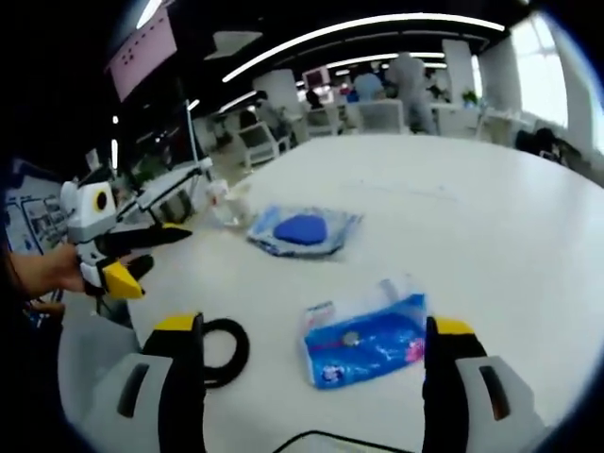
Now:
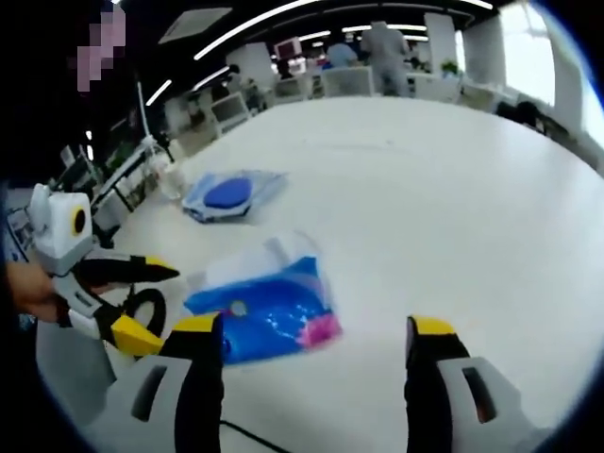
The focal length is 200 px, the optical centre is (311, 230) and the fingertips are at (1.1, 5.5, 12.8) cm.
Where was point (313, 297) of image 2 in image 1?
[415, 326]
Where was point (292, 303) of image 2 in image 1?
[397, 332]
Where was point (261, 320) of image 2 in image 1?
[372, 348]
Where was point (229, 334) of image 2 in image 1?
[339, 362]
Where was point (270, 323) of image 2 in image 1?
[379, 350]
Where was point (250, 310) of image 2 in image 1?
[361, 339]
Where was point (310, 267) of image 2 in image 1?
[416, 302]
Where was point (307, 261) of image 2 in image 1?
[414, 298]
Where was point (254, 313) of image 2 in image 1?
[365, 342]
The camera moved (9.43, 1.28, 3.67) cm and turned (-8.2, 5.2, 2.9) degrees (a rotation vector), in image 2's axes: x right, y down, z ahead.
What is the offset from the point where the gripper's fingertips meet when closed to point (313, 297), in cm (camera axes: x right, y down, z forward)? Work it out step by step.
Same point in image 1: (415, 326)
Lens distortion: too large to triangulate
Estimated depth ≈ 15.6 cm
Right of the camera ≈ 0.2 cm
Down from the camera ≈ 5.5 cm
From the fingertips = (right, down, depth) - fingertips = (0.2, 5.5, 15.6) - (1.1, 5.5, 12.8) = (-0.9, 0.0, 2.8) cm
Between the fingers? no
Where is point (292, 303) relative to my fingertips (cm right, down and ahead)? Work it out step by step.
Same point in image 1: (397, 332)
Lens distortion: too large to triangulate
Estimated depth ≈ 16.1 cm
Right of the camera ≈ -1.6 cm
Down from the camera ≈ 6.2 cm
From the fingertips = (right, down, depth) - fingertips = (-1.6, 6.2, 16.1) - (1.1, 5.5, 12.8) = (-2.7, 0.7, 3.3) cm
Between the fingers? no
